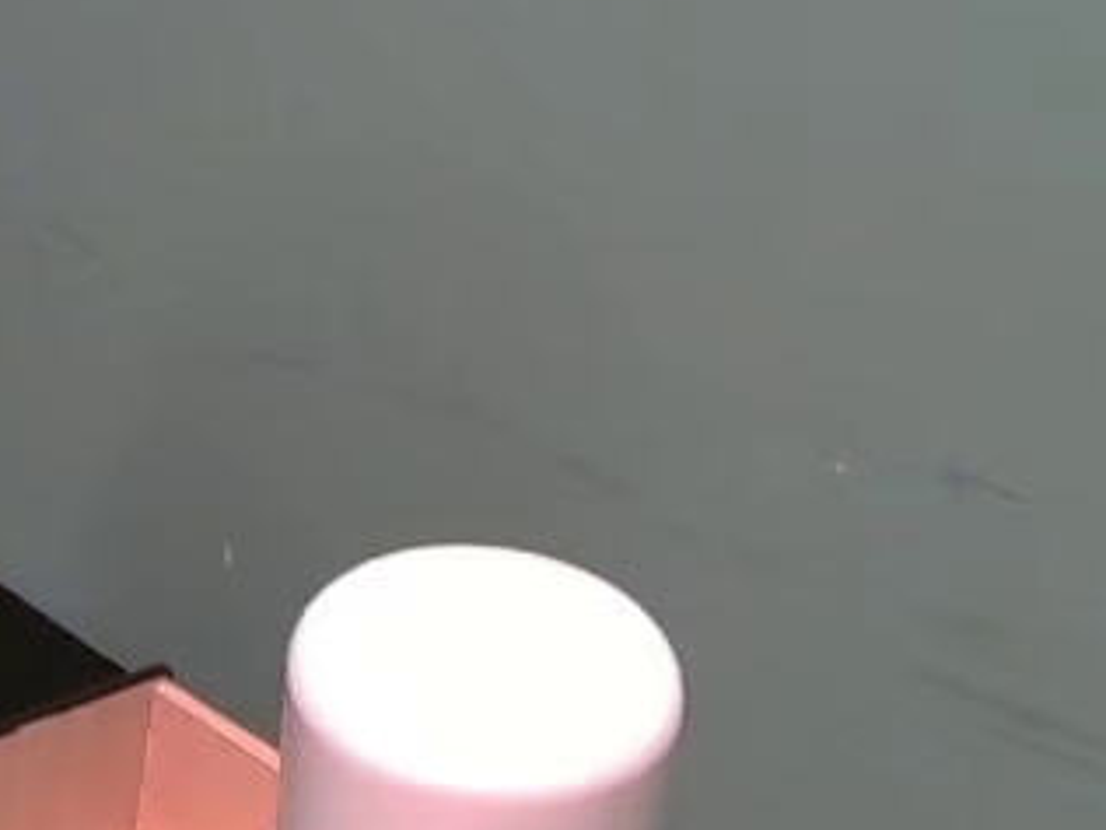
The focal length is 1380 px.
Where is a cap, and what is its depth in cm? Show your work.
Location: (481, 698)
Opposite edges: (285, 756), (663, 776)
Apparent span = √((663 − 285)² + (776 − 756)²) = 379 px
True span ≈ 3.1 cm
Depth = focal length × true span ÷ apparent span = 1380 × 3.1 ÷ 379 = 11.3 cm
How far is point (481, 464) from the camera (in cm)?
49.7
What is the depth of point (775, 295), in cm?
41.2
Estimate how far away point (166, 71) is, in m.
0.56
